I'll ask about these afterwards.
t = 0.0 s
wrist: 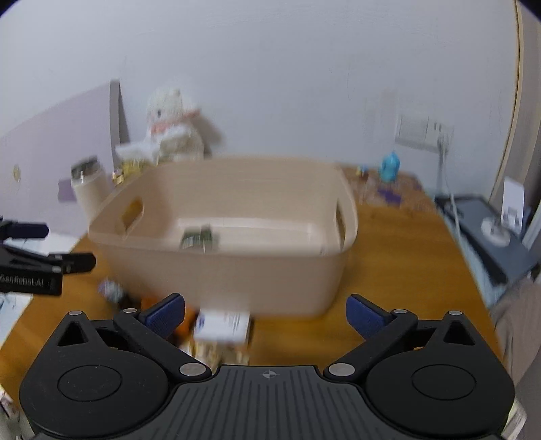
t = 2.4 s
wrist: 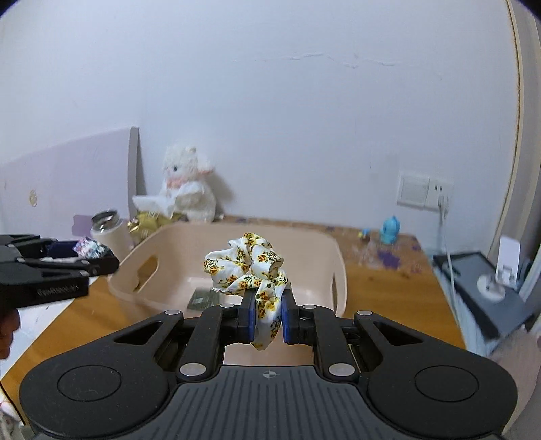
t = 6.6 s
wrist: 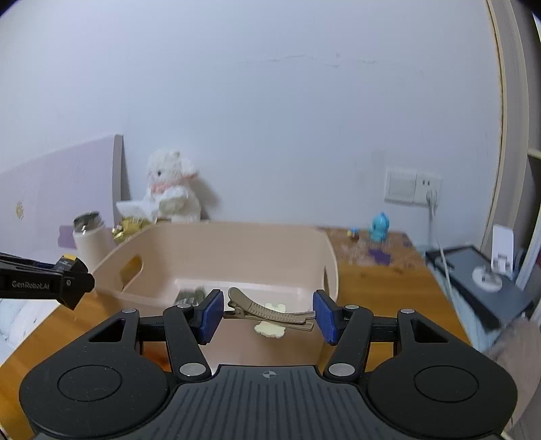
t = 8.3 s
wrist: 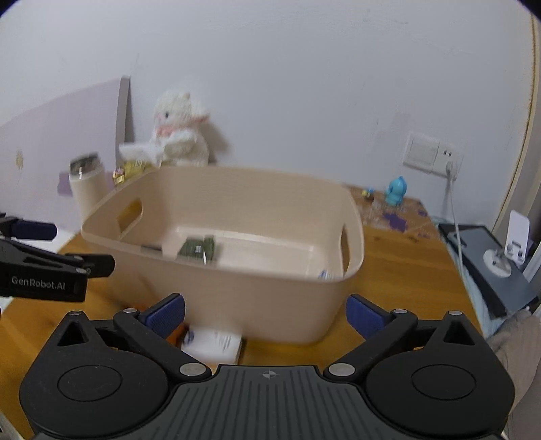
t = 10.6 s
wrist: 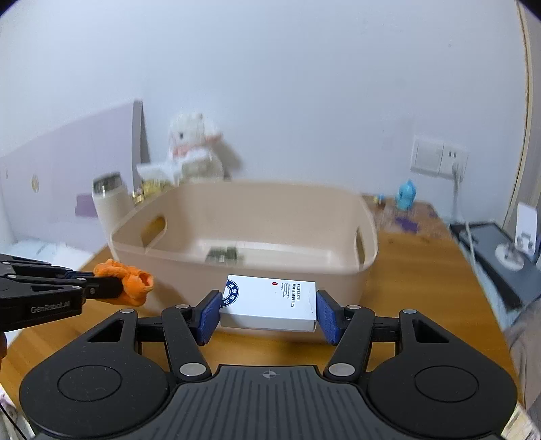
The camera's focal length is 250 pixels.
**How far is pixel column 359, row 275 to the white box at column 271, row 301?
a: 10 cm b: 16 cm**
a

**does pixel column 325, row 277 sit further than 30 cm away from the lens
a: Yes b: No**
b

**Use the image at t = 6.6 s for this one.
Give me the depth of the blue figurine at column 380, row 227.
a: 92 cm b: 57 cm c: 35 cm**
b

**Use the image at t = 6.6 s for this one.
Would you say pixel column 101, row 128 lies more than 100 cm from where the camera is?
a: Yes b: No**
b

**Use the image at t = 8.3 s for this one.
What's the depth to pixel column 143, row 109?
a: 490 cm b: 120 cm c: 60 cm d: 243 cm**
c

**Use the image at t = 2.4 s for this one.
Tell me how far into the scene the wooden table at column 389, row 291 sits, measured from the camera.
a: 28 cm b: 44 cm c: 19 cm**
b

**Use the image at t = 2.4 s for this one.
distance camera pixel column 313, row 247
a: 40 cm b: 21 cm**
a

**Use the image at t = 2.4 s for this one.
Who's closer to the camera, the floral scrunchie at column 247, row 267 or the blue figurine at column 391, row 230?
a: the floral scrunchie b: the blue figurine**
a

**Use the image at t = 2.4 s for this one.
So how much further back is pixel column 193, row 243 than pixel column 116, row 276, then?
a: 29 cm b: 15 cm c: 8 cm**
b

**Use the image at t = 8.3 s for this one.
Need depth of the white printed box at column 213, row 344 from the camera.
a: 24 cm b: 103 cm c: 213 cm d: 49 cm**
a

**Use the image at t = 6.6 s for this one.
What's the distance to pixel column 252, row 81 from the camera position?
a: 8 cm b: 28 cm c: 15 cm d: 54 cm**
d

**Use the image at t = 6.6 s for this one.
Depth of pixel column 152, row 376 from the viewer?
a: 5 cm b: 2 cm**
a

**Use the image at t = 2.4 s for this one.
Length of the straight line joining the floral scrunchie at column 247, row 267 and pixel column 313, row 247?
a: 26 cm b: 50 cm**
a

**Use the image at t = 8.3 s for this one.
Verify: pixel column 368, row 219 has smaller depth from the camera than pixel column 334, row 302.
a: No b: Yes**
a

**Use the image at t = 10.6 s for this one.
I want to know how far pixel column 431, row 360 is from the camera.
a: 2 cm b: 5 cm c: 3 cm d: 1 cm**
b

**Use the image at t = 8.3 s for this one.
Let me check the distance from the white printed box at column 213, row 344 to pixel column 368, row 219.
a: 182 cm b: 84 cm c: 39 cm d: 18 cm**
c

